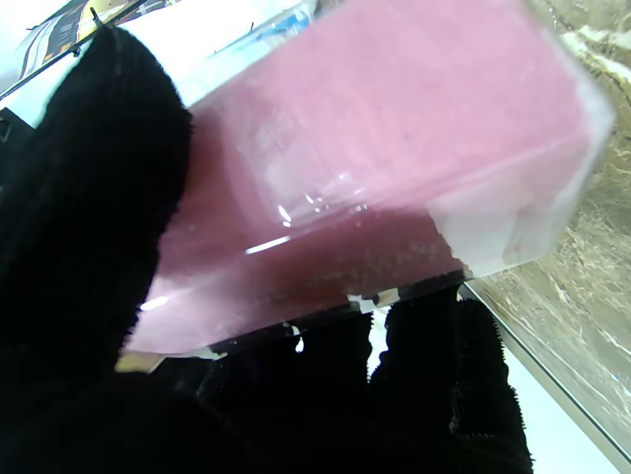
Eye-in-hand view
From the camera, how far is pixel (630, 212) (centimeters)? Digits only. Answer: 17.9
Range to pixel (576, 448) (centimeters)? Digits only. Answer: 45.8
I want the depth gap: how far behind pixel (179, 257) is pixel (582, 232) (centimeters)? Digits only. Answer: 14.5
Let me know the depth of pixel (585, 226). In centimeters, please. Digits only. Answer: 21.5
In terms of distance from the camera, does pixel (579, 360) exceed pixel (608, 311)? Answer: yes
